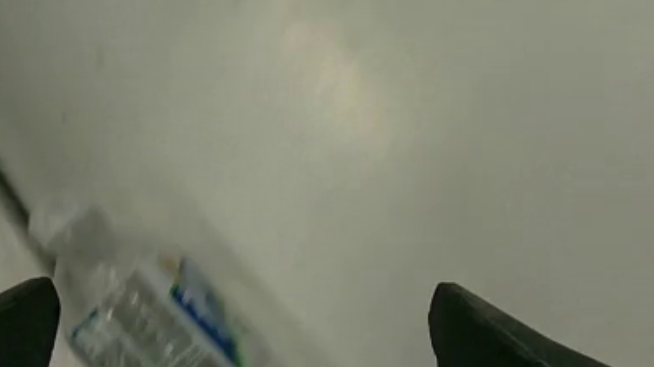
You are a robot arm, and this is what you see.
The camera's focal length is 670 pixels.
Q: whats the distance to the bottle at column 146, row 321 from the gripper fingers
I need it in inches. Round it.
A: 7 inches
